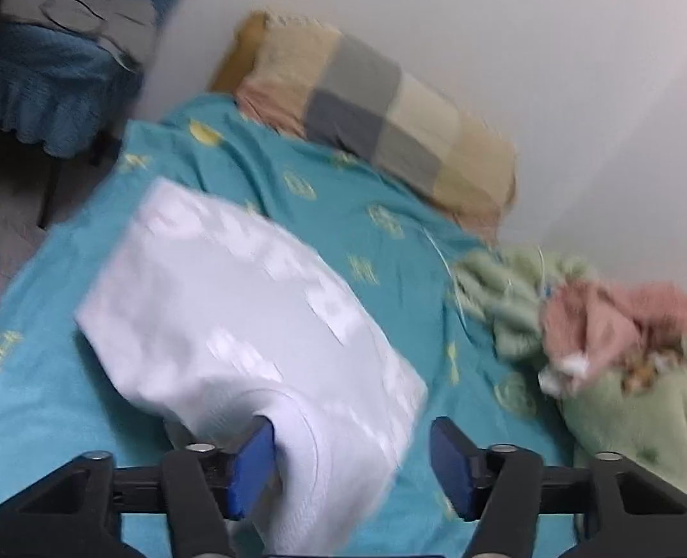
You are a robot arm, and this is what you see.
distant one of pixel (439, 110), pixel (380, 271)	pixel (439, 110)
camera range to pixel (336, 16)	110.5 centimetres
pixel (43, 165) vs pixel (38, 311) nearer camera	pixel (38, 311)
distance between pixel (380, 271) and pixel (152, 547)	52.2 centimetres
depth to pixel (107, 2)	90.2 centimetres
